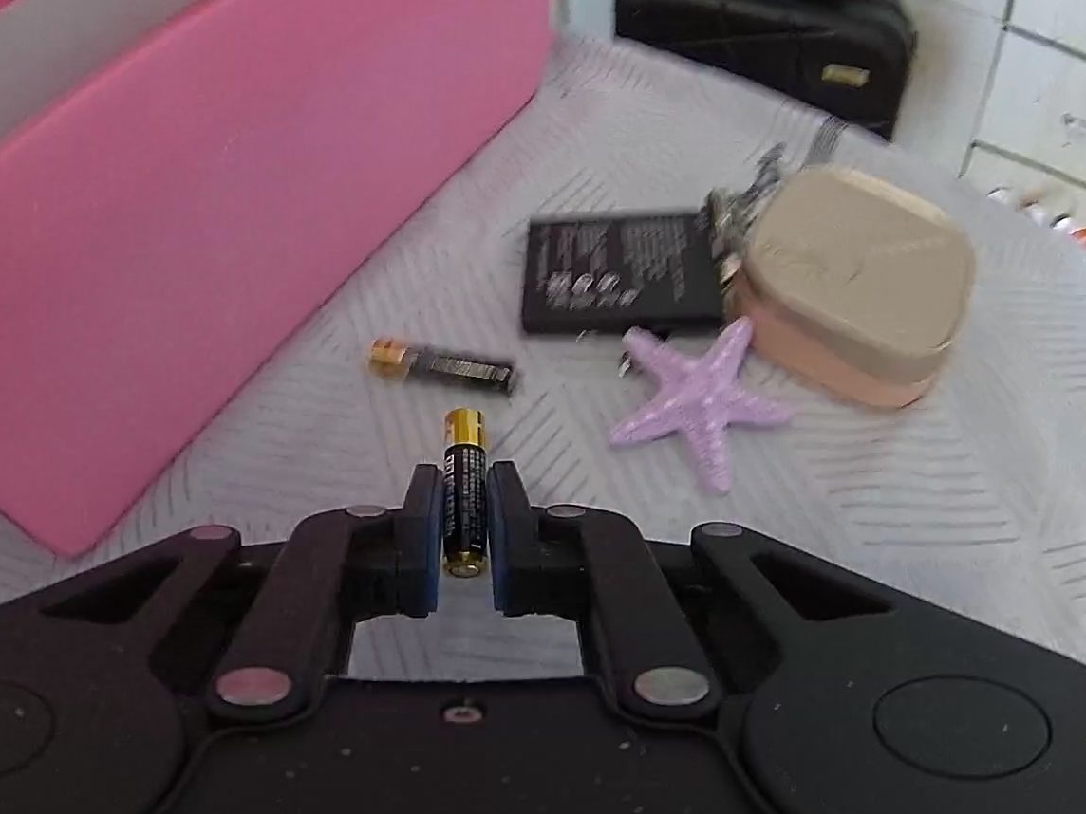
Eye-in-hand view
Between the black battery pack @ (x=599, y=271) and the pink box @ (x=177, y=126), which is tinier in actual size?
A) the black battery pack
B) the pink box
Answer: A
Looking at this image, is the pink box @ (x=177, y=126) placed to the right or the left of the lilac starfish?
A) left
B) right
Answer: A
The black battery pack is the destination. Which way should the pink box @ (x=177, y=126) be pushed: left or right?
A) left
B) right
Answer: B
